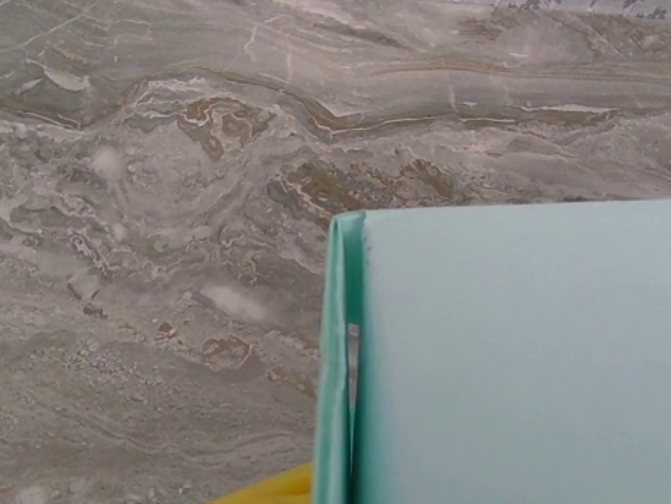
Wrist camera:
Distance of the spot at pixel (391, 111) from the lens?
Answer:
It's roughly 35.8 cm from the lens.
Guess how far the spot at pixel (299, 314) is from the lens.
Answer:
Its depth is about 27.3 cm.
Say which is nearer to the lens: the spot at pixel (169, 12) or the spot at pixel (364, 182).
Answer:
It's the spot at pixel (364, 182).
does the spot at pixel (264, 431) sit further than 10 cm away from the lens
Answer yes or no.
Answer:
Yes.
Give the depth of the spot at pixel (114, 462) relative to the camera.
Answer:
Somewhere near 22.6 cm.
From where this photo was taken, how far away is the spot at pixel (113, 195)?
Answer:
Estimated at 29.9 cm.
